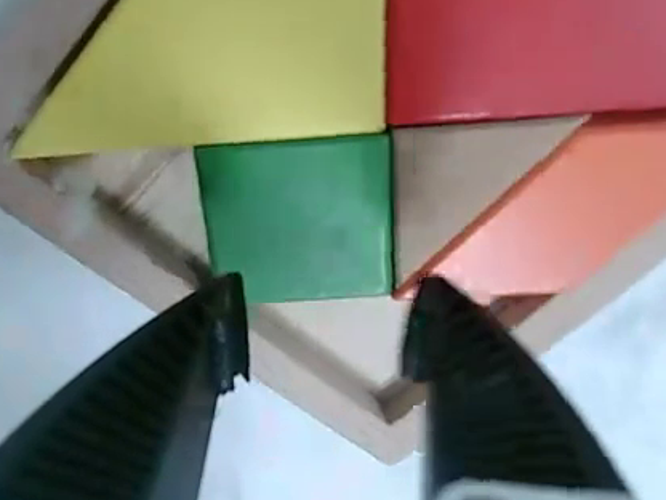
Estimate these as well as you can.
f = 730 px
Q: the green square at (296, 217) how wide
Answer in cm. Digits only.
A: 4.0
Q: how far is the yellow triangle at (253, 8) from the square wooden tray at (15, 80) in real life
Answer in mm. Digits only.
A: 49
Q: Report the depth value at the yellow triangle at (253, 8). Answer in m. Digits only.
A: 0.133
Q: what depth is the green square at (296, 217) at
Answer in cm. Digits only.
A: 15.5
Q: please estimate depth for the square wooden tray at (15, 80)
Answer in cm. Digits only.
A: 14.3
